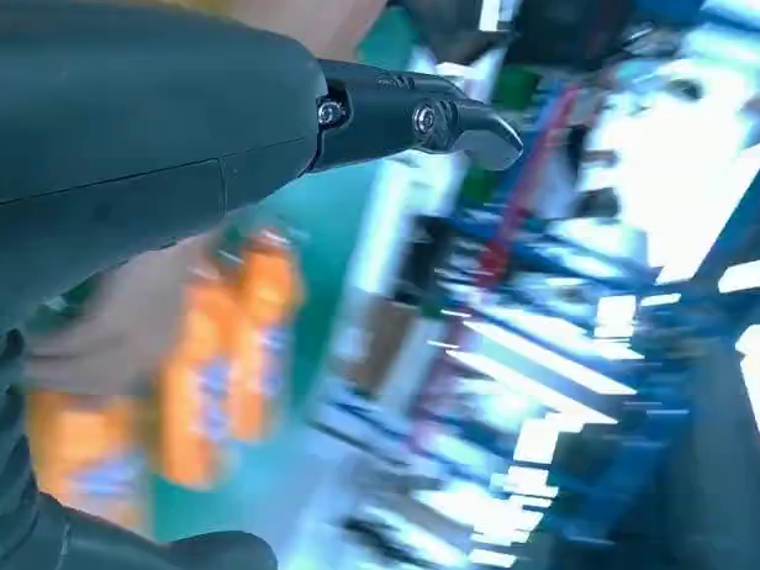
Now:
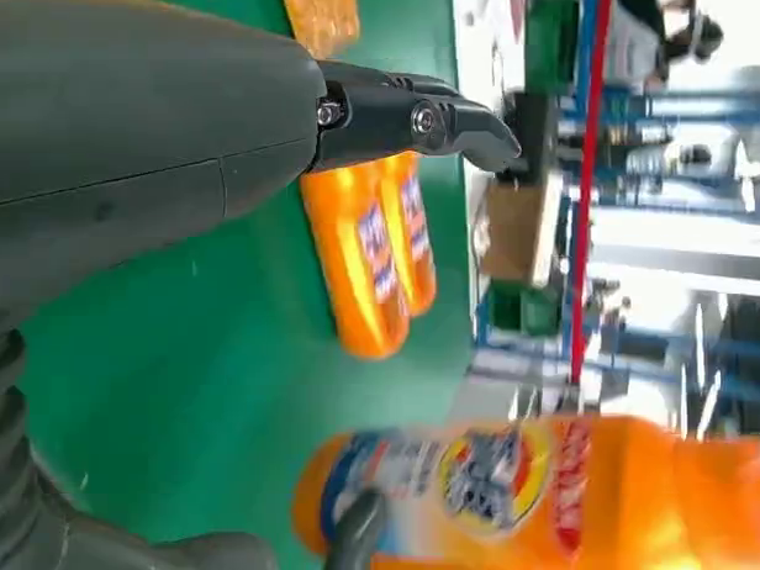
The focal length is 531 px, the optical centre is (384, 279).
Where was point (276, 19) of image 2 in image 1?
hidden
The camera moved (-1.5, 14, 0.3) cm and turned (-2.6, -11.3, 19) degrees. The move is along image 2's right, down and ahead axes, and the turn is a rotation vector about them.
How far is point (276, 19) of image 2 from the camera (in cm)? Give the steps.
In image 1: hidden, so can't triangulate
Estimated depth ≈ 41.4 cm
